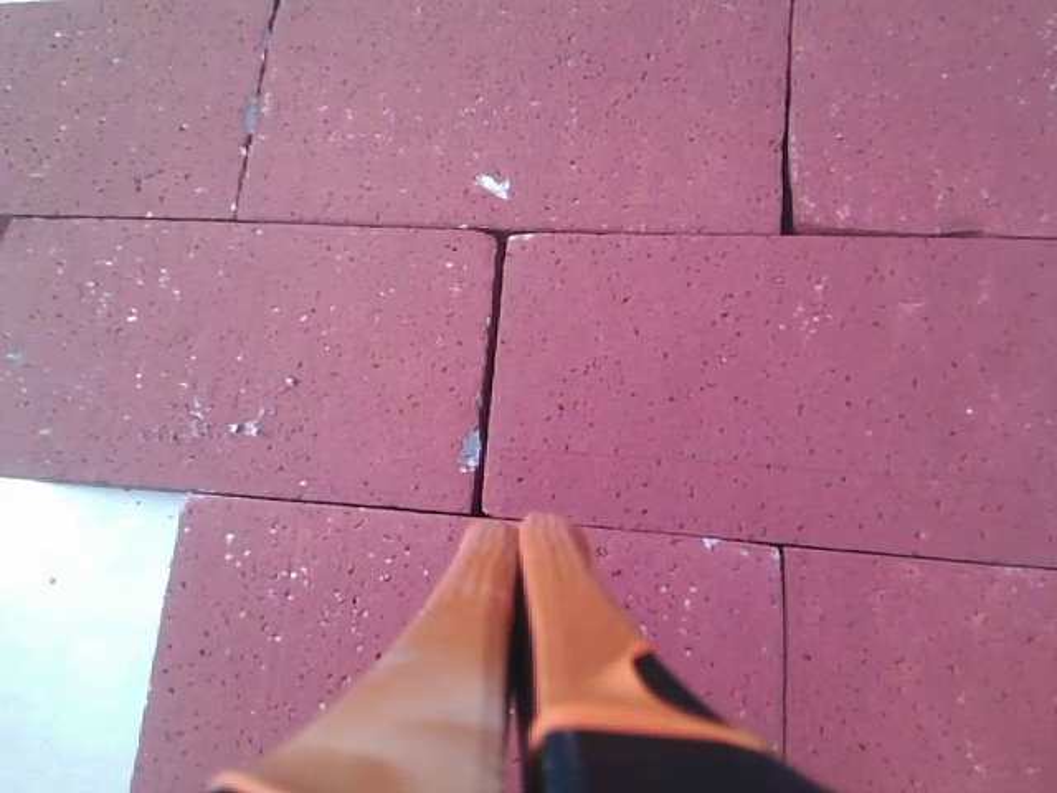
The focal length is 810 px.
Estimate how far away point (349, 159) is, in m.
0.369
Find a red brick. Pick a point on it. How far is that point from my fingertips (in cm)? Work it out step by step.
Where the fingertips would meet: pixel (523, 578), depth ~ 12.0 cm
Red brick: pixel (630, 114), depth ~ 34.9 cm
Forward = object depth - fingertip depth = 34.9 - 12.0 = 22.9 cm
Right of the fingertips ~ 4.4 cm
Down from the fingertips ~ -13.8 cm
Distance = sqrt(forward**2 + right**2 + down**2) = sqrt(22.9**2 + 4.4**2 + (-13.8)**2) = 27.1 cm
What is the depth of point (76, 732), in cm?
37.3
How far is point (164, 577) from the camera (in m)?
0.383
